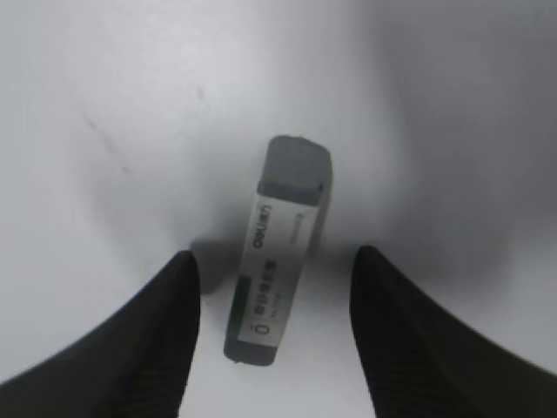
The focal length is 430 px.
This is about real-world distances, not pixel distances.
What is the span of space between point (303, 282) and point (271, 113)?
1.98 inches

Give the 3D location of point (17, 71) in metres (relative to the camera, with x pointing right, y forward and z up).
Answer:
(-0.064, 0.105, 0.029)

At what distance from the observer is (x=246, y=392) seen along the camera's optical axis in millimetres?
142

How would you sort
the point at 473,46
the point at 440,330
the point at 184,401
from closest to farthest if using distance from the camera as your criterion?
the point at 440,330 → the point at 473,46 → the point at 184,401

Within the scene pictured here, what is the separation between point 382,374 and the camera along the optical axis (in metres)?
0.095

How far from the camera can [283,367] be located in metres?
0.138

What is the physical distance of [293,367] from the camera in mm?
137

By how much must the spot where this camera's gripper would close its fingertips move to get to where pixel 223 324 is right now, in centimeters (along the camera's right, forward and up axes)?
(-1.6, 1.1, -1.5)

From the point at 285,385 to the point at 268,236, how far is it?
61 mm

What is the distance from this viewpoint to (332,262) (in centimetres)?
12.2

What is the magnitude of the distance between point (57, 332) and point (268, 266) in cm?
7.5

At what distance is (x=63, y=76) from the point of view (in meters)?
0.105

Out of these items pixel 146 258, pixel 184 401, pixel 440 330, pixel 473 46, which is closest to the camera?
pixel 440 330

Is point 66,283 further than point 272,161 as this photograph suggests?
Yes

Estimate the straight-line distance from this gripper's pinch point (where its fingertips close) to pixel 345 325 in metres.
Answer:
0.027

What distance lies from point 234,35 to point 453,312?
99 millimetres

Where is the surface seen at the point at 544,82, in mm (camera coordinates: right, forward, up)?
(62, 101, 26)

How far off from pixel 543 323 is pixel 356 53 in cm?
9.7

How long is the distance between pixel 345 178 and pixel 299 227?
18 millimetres

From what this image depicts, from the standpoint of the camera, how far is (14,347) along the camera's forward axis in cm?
13.8

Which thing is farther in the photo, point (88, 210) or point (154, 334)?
point (88, 210)

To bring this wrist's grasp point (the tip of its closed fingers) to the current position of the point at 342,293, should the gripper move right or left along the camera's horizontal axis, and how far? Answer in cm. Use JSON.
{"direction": "right", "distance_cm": 1.9}

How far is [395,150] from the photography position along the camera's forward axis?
0.357 feet

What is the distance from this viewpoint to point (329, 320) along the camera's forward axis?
0.426ft

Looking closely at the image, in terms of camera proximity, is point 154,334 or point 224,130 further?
point 224,130

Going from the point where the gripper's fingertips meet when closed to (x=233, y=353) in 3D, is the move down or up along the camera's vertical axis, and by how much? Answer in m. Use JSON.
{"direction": "down", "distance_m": 0.021}

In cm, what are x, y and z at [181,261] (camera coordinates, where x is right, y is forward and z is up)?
(-2.5, 10.8, -1.7)
